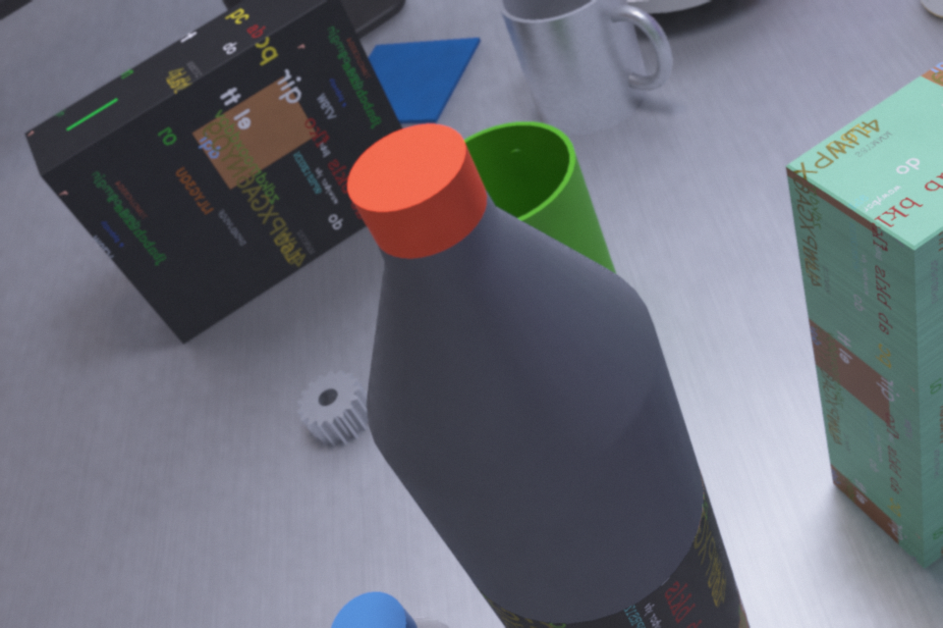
How far back from the lens is the bottle at (531,408) (inches)? A rough figure will do. Just the number. 10
How far would I have to move to get from the tile at (421,75) to pixel (181,48) in a straight line (inches)? A rough figure will do. Just the number. 9
How far is the box at (222,156) from me, looking through this camera (inches)? A rough figure will do. Just the number. 26
Pixel (34,15) is further than the tile at (421,75) by how much (inches)? A rough figure will do. Just the number. 15
Could you estimate how far the mug at (584,60) is from the camera (inches)? A rough figure will do. Just the number. 27
